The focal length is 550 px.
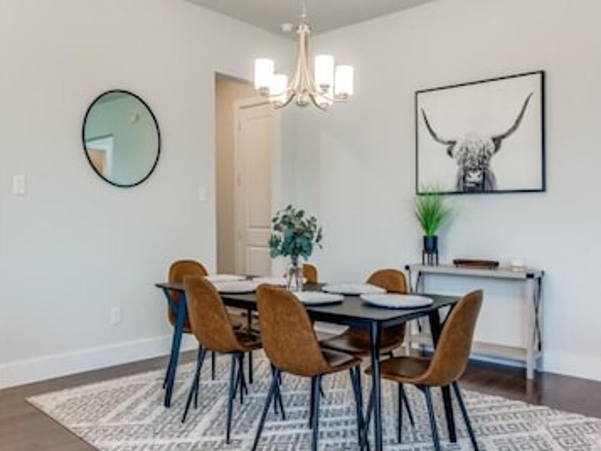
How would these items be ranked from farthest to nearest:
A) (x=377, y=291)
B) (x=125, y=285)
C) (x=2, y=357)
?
(x=125, y=285) → (x=2, y=357) → (x=377, y=291)

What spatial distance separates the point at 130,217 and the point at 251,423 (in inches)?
79.1

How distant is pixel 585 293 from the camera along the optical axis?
3874 mm

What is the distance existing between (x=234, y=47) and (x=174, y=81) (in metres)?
0.78

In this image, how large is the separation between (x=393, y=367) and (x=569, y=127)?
2.47 m

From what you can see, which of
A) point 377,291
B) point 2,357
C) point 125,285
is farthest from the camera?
point 125,285

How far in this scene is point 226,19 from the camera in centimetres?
491

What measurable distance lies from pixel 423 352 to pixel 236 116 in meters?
3.35

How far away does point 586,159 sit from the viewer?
3.86 metres

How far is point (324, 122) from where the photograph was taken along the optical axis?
5394 millimetres

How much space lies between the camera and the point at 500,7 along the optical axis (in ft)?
13.8

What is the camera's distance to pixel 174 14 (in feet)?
14.8

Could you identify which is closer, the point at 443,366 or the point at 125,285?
the point at 443,366

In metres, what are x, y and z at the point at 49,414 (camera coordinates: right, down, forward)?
(-1.42, 1.07, 3.06)

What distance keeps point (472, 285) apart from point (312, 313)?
231cm

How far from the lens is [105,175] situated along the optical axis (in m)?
4.07

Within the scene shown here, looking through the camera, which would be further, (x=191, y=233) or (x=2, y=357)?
(x=191, y=233)

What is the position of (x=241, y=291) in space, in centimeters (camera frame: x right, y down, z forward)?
(-33, 36, 299)

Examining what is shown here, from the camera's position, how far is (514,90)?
4.13 meters

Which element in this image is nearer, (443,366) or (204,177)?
(443,366)

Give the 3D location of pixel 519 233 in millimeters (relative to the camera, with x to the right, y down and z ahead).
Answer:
(1650, 57, 4153)

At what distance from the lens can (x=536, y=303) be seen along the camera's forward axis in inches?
155

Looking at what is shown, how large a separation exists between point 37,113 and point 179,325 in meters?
1.80
